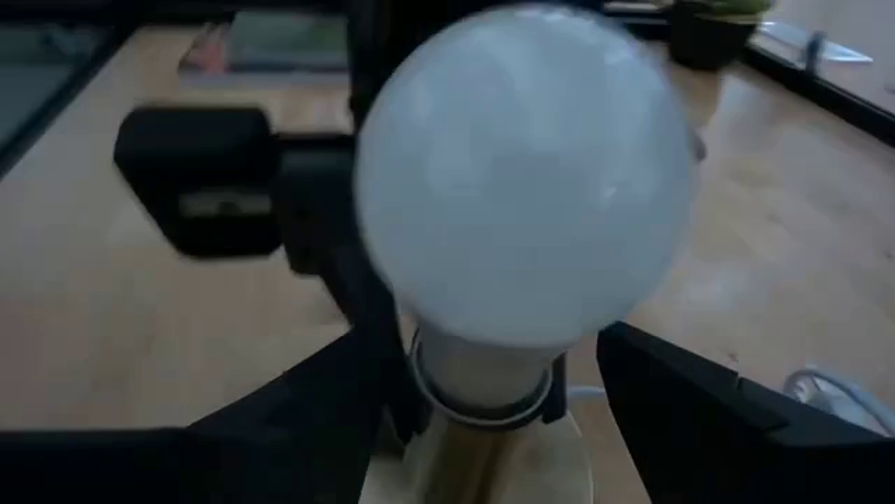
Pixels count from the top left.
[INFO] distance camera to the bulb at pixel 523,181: 6 centimeters.
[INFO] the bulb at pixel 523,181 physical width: 5 centimeters.
